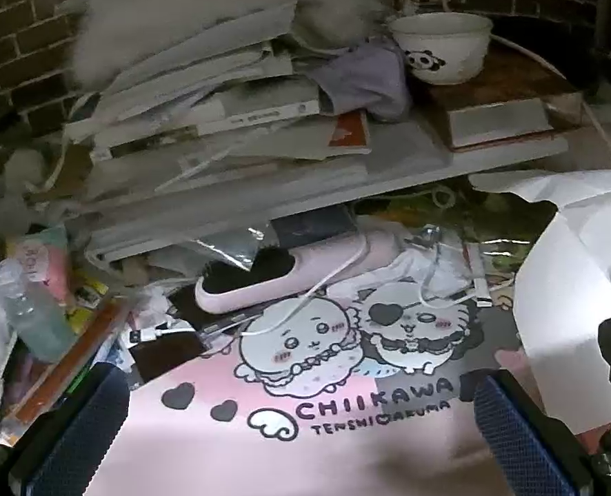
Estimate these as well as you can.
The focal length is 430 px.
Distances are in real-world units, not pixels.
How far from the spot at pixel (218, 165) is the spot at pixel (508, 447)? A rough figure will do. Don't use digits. thirty-six centimetres
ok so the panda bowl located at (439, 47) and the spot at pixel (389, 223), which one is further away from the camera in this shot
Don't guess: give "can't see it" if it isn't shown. the spot at pixel (389, 223)
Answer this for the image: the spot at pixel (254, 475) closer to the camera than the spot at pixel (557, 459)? no
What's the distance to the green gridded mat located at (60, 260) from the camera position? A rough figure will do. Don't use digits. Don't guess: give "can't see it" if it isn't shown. can't see it
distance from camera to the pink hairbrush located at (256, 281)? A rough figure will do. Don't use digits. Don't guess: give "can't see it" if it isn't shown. thirty-eight centimetres
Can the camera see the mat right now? yes
